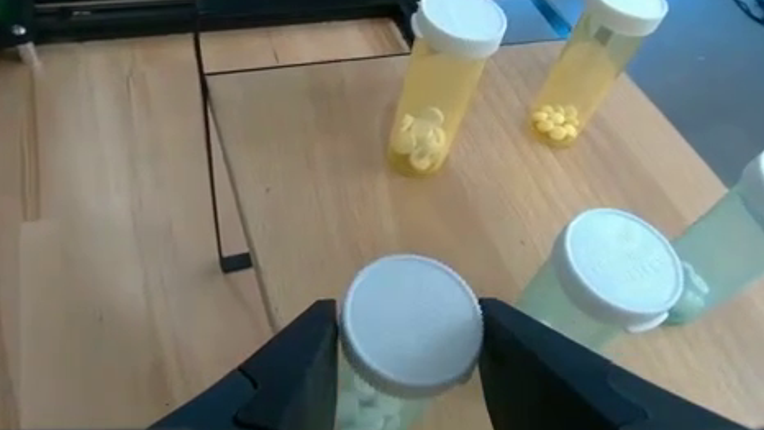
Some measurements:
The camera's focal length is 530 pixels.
Would getting the white cap at (x=410, y=315) to the yellow medicine bottle at (x=458, y=20) involve moving it closer to the camera or farther from the camera? -> farther
Do the jaws appear to the left of the yellow medicine bottle at (x=458, y=20)? -> yes
To get the yellow medicine bottle at (x=458, y=20) to the white cap at (x=410, y=315), which way does it have to go in the frame: down or up? -> down
